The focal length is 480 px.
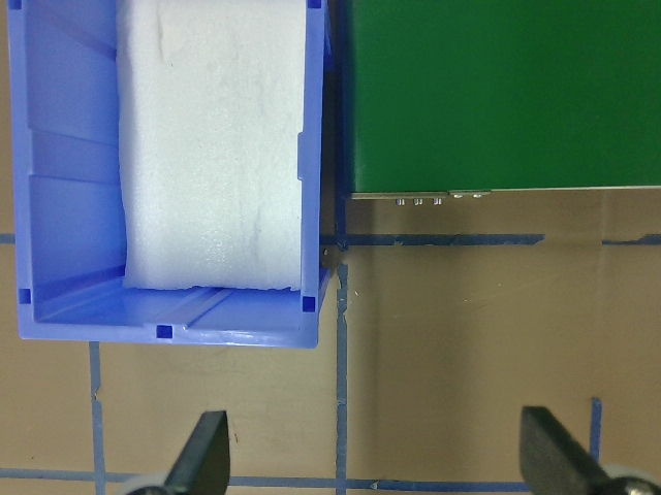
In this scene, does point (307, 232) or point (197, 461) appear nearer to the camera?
point (197, 461)

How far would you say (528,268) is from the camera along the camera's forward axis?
1.420 ft

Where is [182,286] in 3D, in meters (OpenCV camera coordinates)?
(-0.135, 0.035, 0.421)

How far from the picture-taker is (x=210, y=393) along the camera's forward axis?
18.02 inches

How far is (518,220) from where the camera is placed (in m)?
0.428

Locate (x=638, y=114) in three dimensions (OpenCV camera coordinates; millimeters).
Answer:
(222, -96, 347)

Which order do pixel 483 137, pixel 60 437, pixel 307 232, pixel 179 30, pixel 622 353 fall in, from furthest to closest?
pixel 60 437 > pixel 622 353 > pixel 179 30 > pixel 483 137 > pixel 307 232

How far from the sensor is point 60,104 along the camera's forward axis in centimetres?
34.4

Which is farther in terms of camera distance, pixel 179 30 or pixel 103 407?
pixel 103 407

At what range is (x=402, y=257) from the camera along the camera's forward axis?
0.436m

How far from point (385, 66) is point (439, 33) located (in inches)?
1.77

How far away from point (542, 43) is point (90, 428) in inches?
20.58

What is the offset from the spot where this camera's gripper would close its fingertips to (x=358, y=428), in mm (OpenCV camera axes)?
(11, 115, 296)

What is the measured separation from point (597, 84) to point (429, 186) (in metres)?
0.141

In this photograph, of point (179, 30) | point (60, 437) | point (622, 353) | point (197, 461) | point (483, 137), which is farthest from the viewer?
point (60, 437)

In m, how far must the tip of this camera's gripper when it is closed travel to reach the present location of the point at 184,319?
0.206

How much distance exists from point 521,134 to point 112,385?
1.404 feet

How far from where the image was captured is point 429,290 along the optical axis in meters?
0.439

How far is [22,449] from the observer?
1.547 ft

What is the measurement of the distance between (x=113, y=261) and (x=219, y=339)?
0.524 ft

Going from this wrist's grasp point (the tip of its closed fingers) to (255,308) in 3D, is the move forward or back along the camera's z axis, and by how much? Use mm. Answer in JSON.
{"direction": "forward", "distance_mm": 209}

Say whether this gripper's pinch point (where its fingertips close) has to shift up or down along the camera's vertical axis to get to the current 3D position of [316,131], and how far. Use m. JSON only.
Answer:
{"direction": "up", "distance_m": 0.132}

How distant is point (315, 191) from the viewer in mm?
307

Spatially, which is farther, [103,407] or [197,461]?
[103,407]

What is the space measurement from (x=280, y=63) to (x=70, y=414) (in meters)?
0.388

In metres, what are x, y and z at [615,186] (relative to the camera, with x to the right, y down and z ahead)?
(0.207, -0.045, 0.352)

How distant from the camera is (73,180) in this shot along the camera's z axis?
359 millimetres
